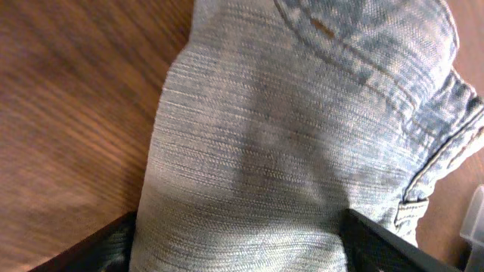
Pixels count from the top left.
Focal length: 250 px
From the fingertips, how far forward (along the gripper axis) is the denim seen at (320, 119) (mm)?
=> 10 mm
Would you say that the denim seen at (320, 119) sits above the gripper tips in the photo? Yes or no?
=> Yes
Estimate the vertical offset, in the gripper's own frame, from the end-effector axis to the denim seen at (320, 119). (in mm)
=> Up: 39 mm
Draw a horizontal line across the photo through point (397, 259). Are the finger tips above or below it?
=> Above
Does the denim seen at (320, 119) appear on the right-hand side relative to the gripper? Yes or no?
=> Yes
